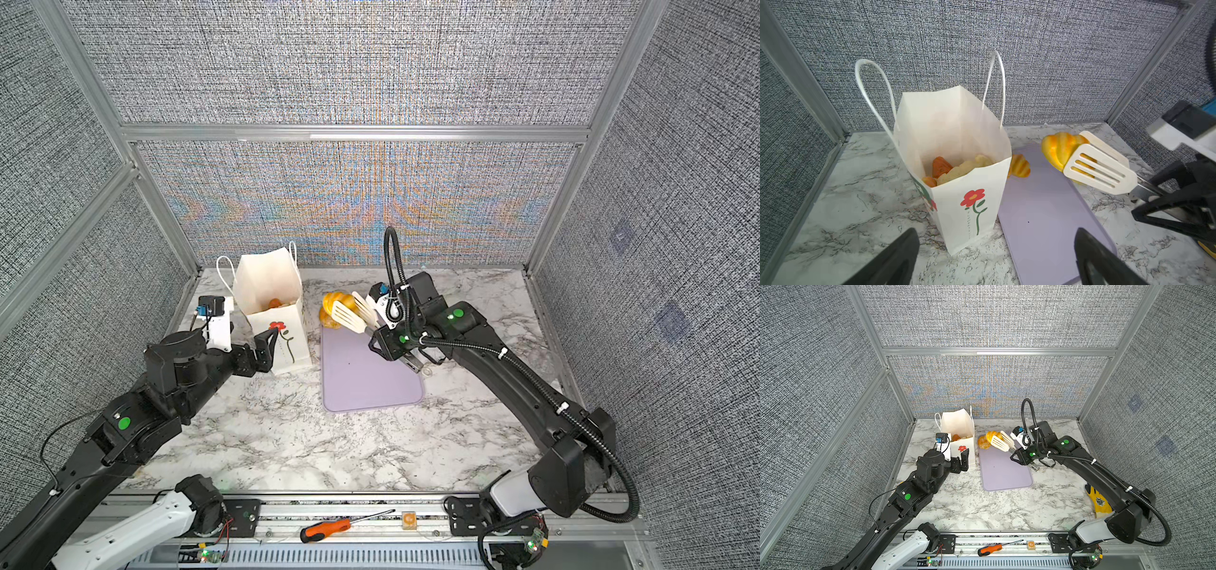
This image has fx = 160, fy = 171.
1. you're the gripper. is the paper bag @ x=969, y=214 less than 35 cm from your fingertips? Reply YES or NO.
YES
